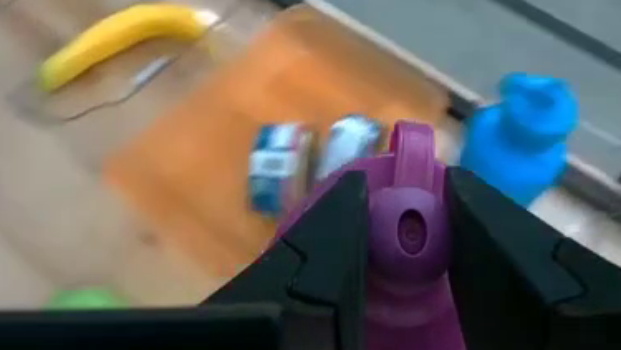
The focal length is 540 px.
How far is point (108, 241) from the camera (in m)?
0.461
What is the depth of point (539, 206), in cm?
51.3
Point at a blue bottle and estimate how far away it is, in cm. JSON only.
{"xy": [520, 128], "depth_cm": 35.2}
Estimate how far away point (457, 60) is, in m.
1.698
